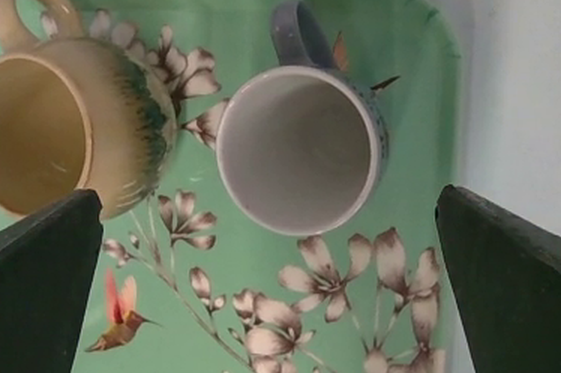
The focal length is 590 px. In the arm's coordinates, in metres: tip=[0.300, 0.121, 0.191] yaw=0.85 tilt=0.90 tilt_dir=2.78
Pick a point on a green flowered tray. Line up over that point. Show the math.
Green flowered tray: at (284, 369)
Spot straight below the gripper: (402, 146)
Error right in the picture ≈ -0.070 m
Error up in the picture ≈ -0.136 m
Picture right, in the arm's axes = (cos(yaw), sin(yaw)) = (cos(0.85), sin(0.85)) = (0.660, 0.751)
Picture up, in the arm's axes = (-sin(yaw), cos(yaw)) = (-0.751, 0.660)
Move = error right * picture right + error up * picture up = -0.070 * (0.660, 0.751) + (-0.136) * (-0.751, 0.660) = (0.056, -0.142) m
Goal = tip + move = (0.300, 0.121) + (0.056, -0.142) = (0.356, -0.021) m
Distance to move = sqrt(0.056^2 + (-0.142)^2) = 0.153 m
Lined up to begin with (within 0.02 m)? 0.153 >= 0.02, so no
